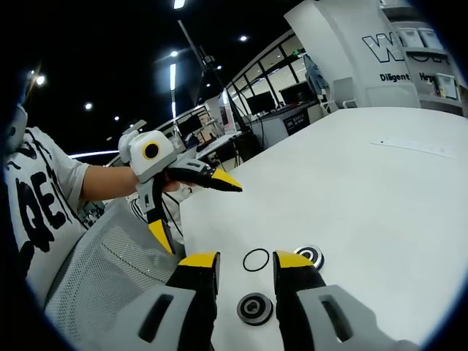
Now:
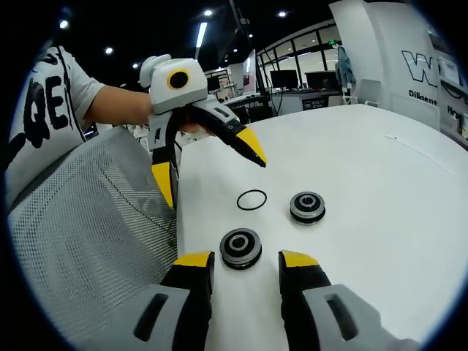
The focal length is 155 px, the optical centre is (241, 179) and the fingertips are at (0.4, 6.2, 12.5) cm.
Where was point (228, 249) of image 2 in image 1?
[244, 313]
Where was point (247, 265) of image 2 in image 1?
[262, 322]
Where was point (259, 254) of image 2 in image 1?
[270, 312]
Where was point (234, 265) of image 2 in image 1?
[250, 323]
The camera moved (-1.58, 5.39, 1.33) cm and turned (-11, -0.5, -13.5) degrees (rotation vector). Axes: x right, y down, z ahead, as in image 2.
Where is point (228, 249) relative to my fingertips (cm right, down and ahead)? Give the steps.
Match in image 1: (244, 313)
Lens distortion: too large to triangulate
Depth by eye ≈ 14.1 cm
Right of the camera ≈ -1.3 cm
Down from the camera ≈ 6.9 cm
From the fingertips = (right, down, depth) − fingertips = (-1.3, 6.9, 14.1) − (0.4, 6.2, 12.5) = (-1.7, 0.7, 1.6) cm
If I closed now, would that point be between the fingertips? no
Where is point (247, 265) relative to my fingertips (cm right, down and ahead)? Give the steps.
Match in image 1: (262, 322)
Lens distortion: too large to triangulate
Depth by eye ≈ 13.3 cm
Right of the camera ≈ 0.6 cm
Down from the camera ≈ 8.2 cm
From the fingertips = (right, down, depth) − fingertips = (0.6, 8.2, 13.3) − (0.4, 6.2, 12.5) = (0.2, 2.0, 0.8) cm
If I closed now, would that point be between the fingertips? no
